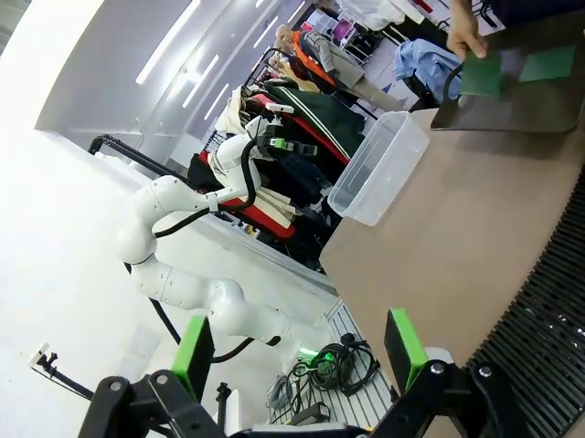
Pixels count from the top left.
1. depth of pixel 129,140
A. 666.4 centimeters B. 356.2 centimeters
B
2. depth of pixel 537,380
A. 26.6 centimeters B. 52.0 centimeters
A
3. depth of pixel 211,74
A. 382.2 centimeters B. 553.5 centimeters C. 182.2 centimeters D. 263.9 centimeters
B
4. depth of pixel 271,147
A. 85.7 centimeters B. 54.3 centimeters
A
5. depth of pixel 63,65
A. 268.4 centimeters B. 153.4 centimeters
B
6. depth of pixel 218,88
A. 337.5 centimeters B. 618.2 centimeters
B
